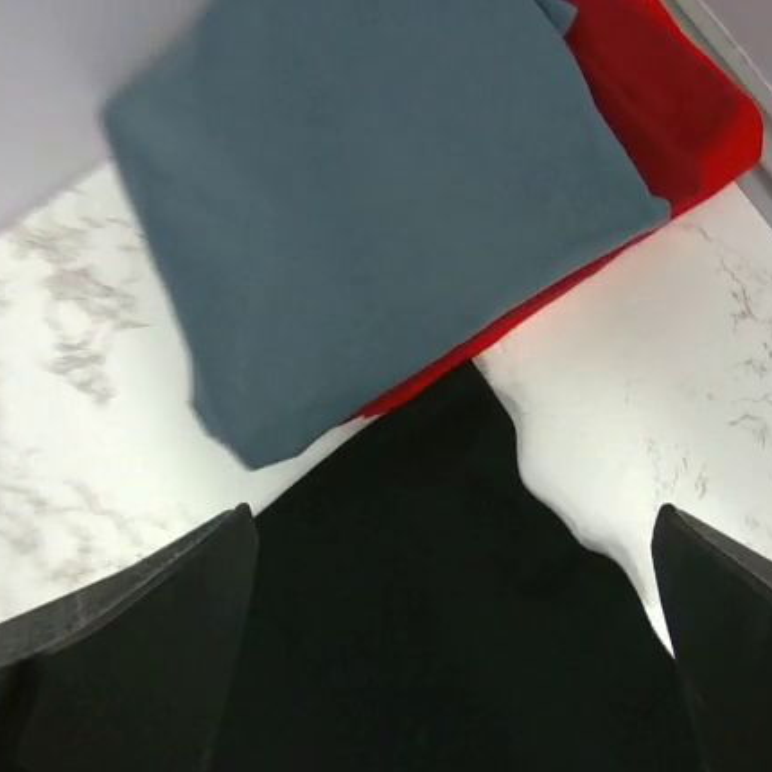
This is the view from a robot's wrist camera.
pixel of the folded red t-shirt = x=683, y=106
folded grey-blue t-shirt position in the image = x=376, y=196
